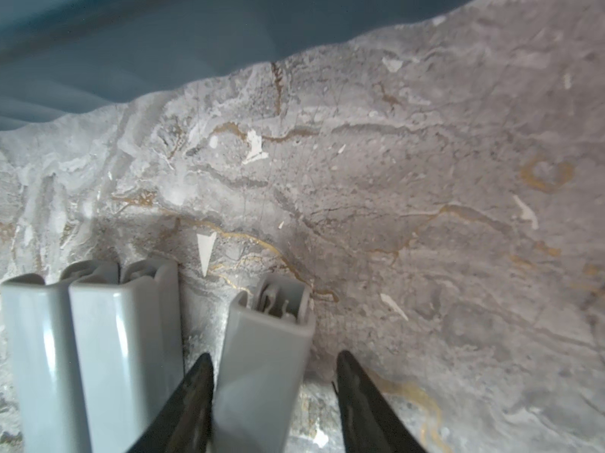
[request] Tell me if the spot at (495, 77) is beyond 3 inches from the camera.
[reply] yes
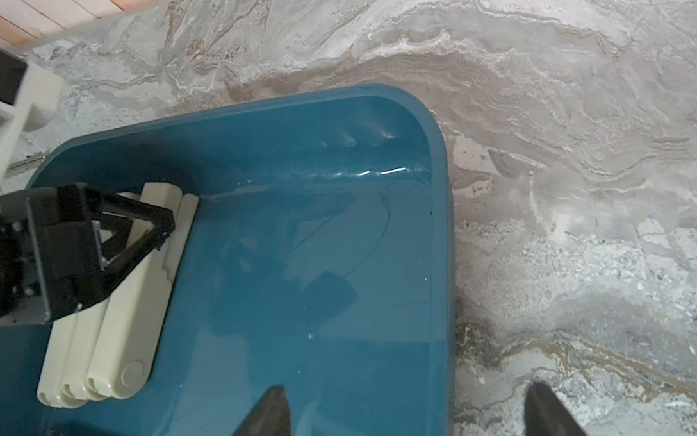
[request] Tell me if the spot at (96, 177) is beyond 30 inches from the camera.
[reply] no
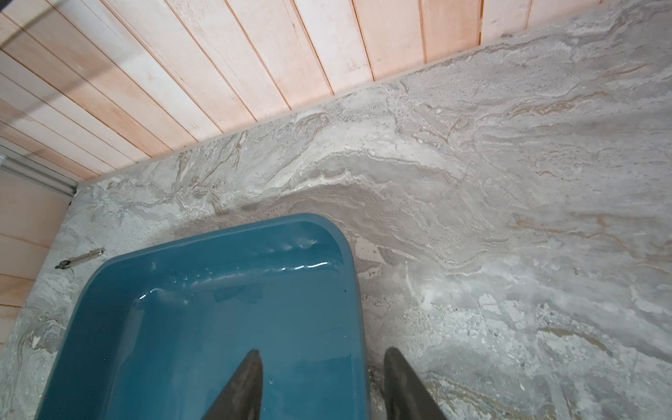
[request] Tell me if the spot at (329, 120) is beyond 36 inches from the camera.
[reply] no
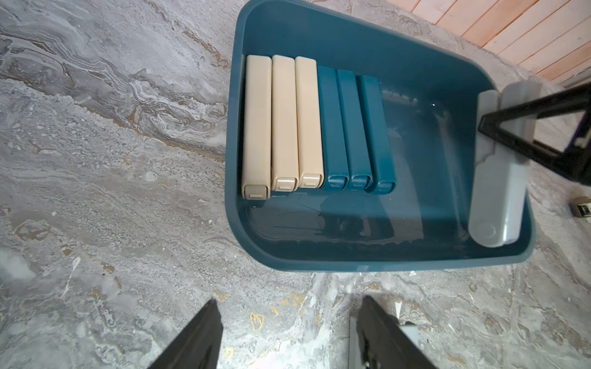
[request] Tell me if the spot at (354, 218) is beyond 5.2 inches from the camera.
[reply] yes
